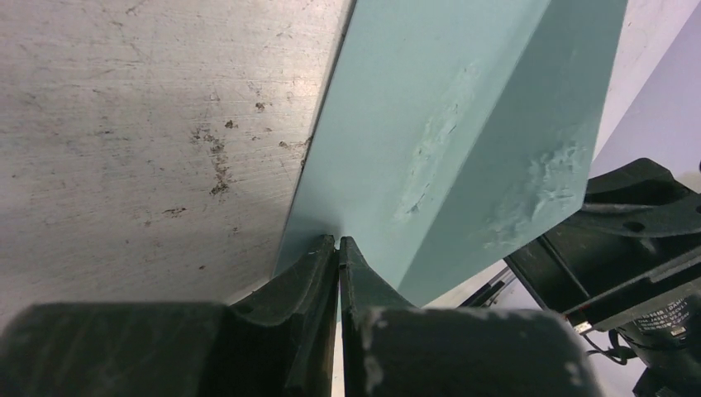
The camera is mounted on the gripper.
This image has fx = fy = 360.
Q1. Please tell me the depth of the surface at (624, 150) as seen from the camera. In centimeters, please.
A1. 60.9 centimetres

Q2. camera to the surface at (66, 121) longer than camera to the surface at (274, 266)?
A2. no

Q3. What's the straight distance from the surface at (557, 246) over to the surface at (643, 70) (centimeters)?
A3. 43.8 centimetres

